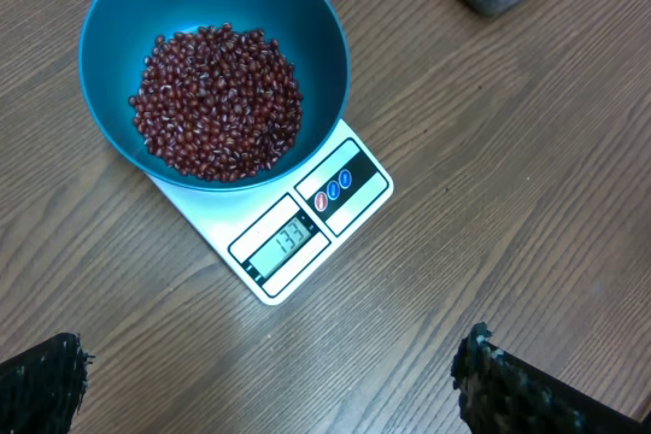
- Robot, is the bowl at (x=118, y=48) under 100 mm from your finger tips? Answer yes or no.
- No
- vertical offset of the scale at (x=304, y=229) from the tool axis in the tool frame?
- Down: 77 mm
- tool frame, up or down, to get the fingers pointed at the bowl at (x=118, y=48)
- Up
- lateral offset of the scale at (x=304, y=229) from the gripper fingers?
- Right: 22 mm
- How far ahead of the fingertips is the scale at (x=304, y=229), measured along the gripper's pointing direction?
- About 211 mm
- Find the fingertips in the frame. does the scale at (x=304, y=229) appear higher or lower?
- Higher
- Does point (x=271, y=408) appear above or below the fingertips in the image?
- Below
